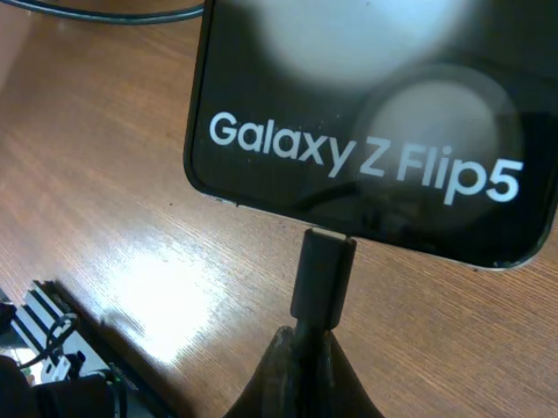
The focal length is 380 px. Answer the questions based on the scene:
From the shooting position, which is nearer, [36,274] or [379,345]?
[379,345]

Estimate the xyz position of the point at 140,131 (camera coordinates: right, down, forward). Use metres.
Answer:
(-0.169, -0.095, 0.478)

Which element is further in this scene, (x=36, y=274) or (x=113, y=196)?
(x=36, y=274)

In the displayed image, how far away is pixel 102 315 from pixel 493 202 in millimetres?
460

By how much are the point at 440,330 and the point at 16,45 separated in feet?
2.62

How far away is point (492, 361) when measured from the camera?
9.46 inches

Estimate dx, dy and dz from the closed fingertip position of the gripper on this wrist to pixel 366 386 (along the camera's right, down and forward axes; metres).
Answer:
(0.058, 0.099, 0.184)

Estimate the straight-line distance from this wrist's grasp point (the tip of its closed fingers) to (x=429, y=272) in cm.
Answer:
20.7

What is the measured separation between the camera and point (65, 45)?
0.62m

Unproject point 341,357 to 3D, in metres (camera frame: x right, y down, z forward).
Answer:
(0.013, 0.030, 0.075)

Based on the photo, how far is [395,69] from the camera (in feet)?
0.21

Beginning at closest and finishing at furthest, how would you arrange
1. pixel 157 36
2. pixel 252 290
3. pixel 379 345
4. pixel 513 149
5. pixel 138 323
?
pixel 513 149
pixel 379 345
pixel 252 290
pixel 138 323
pixel 157 36

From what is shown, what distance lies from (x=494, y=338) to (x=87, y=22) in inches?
26.78

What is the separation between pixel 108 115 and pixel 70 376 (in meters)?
0.32

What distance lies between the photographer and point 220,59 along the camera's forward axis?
79 mm

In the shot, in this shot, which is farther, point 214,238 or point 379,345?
point 214,238

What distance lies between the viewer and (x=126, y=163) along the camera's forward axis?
0.48m

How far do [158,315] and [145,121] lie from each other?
23.5 centimetres

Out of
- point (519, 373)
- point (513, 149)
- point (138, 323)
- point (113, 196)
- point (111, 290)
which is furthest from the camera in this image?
point (113, 196)

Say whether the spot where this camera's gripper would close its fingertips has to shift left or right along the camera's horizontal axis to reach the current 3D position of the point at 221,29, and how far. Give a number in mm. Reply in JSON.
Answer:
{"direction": "left", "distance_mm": 20}

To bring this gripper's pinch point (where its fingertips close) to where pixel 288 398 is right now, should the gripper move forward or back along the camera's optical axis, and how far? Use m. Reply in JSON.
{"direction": "back", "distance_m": 0.032}

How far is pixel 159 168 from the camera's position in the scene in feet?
1.46

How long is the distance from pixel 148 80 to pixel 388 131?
490 mm

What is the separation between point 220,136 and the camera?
0.08 meters

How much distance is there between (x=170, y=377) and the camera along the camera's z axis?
0.37 meters

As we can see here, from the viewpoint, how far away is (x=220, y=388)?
342 mm

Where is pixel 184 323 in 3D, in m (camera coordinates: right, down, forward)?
(-0.092, 0.112, 0.378)
